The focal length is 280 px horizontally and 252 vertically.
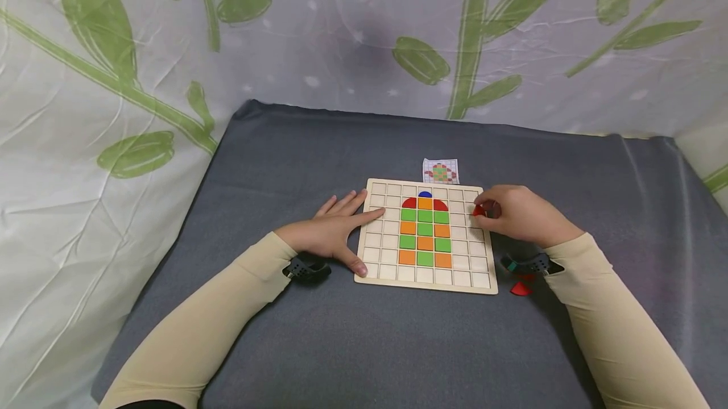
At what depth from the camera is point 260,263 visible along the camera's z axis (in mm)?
359

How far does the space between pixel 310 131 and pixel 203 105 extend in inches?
8.01

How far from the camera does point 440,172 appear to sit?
0.559 m

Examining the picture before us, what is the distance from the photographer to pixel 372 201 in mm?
511

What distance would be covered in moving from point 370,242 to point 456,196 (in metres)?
0.193

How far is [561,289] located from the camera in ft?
1.192

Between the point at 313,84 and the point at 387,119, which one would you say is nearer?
the point at 313,84

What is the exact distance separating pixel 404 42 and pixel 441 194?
29.1 cm

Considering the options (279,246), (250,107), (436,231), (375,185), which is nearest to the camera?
(279,246)

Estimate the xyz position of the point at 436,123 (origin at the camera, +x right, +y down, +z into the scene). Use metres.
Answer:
(0.145, -0.206, 0.627)

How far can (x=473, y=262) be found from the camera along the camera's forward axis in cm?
45.3

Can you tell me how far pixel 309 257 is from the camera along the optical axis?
0.421m

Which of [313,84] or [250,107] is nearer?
[313,84]

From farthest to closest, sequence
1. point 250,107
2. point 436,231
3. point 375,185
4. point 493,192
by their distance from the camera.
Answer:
point 250,107, point 375,185, point 436,231, point 493,192

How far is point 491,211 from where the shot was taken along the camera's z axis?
1.609 ft

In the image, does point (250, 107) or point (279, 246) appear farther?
point (250, 107)

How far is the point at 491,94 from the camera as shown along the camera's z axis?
54.5 cm

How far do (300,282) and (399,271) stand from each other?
0.510ft

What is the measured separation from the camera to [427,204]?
512 mm

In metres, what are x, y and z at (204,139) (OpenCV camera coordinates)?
(-0.305, -0.131, 0.499)

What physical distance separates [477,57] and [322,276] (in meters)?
0.473

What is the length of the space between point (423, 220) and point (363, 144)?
0.763 ft

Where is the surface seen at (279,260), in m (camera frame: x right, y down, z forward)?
(-0.125, 0.082, 0.370)
